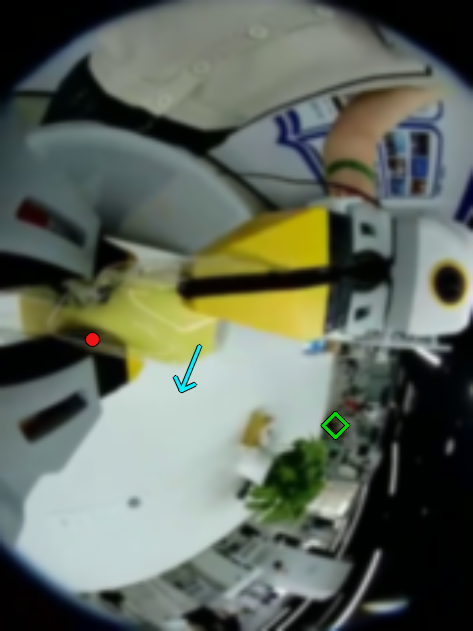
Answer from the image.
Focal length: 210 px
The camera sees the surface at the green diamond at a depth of 4.638 m.
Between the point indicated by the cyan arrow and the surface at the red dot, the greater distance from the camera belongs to the point indicated by the cyan arrow.
